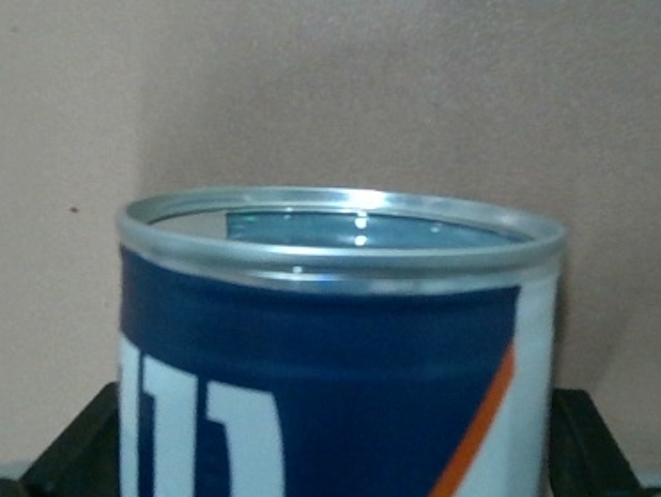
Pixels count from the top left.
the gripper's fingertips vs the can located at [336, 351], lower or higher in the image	lower
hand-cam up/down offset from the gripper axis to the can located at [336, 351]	up by 1.8 inches
